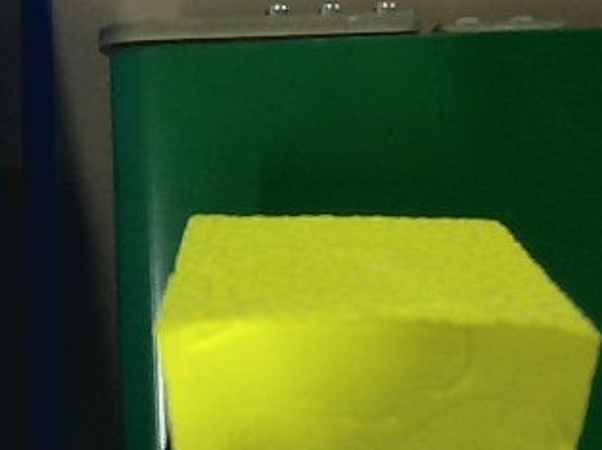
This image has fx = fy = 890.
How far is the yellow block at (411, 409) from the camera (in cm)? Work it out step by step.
True span: about 5.7 cm
Opposite edges: (169, 409), (585, 409)
Span in the image = 585 - 169 = 416 px
Depth = focal length * true span / span in the image = 890 * 5.7 / 416 = 12.2 cm
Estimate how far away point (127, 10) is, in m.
0.29
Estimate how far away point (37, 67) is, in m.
0.29
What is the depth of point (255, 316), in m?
0.12
